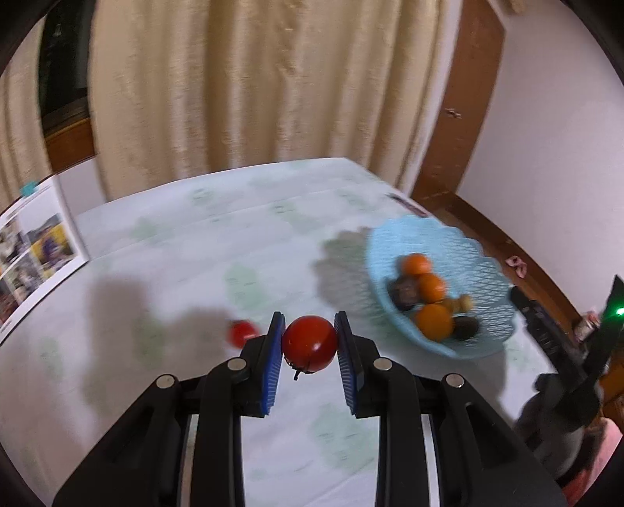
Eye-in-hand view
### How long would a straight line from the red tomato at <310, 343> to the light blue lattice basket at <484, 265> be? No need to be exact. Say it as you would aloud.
thirty-one centimetres

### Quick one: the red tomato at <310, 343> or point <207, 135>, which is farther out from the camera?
point <207, 135>

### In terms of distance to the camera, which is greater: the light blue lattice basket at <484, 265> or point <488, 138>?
point <488, 138>

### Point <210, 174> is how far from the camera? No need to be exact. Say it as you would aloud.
thirty-nine centimetres

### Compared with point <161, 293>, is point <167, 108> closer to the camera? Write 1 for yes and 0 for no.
0

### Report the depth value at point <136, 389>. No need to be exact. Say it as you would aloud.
fifteen centimetres

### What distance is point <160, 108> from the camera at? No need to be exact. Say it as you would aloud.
thirty-eight centimetres

